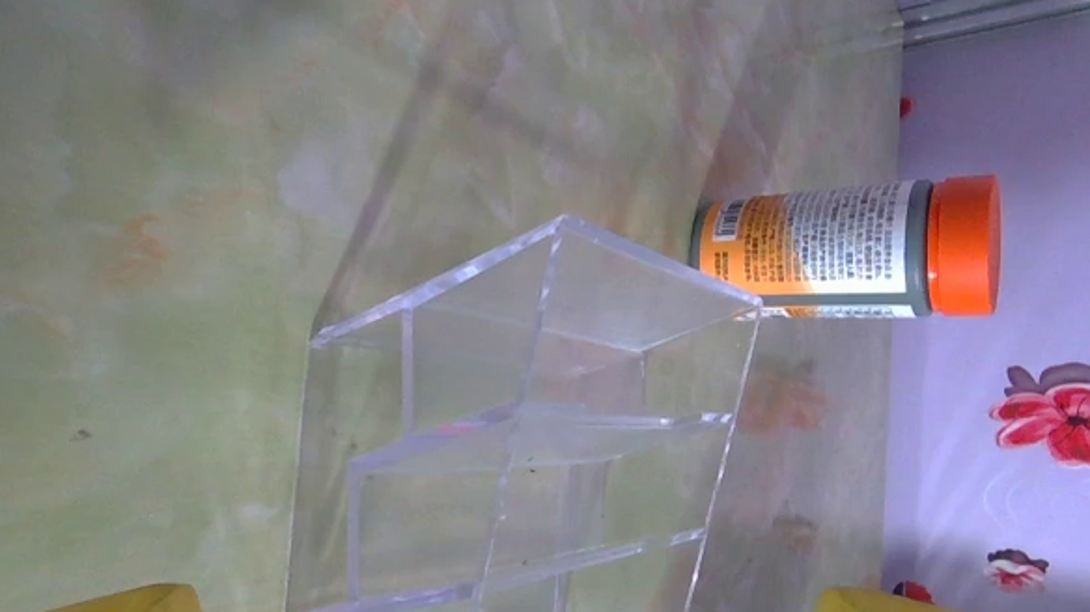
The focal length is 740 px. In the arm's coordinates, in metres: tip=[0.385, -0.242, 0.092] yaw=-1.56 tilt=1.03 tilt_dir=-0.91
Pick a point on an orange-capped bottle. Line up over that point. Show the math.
Orange-capped bottle: at (904, 247)
Where the gripper would land: (193, 506)
Gap right in the image ≈ 0.220 m
Gap up in the image ≈ 0.073 m
Image right, in the arm's axes = (cos(yaw), sin(yaw)) = (cos(-1.56), sin(-1.56)) = (0.011, -1.000)
Image up, in the arm's axes = (-sin(yaw), cos(yaw)) = (1.000, 0.011)
Move = gap right × image right + gap up × image up = 0.220 × (0.011, -1.000) + 0.073 × (1.000, 0.011) = (0.075, -0.219) m
Target = tip + move = (0.385, -0.242) + (0.075, -0.219) = (0.460, -0.461) m
Distance to move = √(0.075² + (-0.219)²) = 0.231 m
Lined up before moving (within 0.02 m)? 0.231 ≥ 0.02, so no
